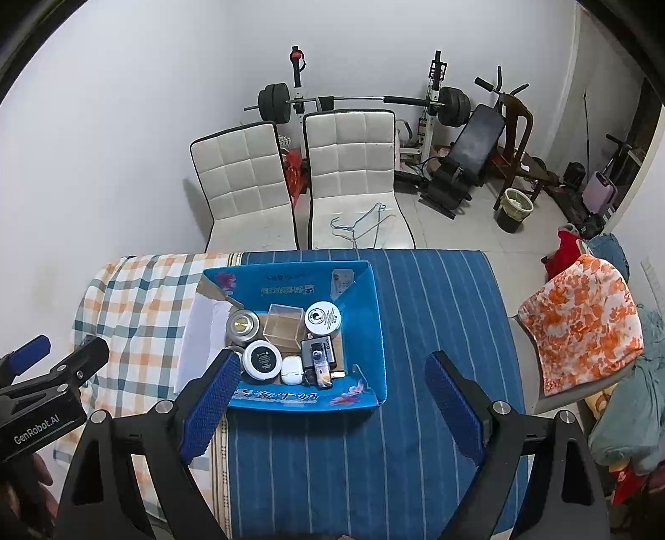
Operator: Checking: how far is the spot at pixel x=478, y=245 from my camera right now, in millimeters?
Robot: 1550
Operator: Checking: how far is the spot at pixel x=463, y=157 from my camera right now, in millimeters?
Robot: 1514
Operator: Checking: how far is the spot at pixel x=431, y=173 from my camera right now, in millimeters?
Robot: 1789
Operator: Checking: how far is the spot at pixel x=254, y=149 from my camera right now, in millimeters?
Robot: 988
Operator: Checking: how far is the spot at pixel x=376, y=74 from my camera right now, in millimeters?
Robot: 1537
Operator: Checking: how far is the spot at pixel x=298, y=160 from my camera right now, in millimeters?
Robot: 1768
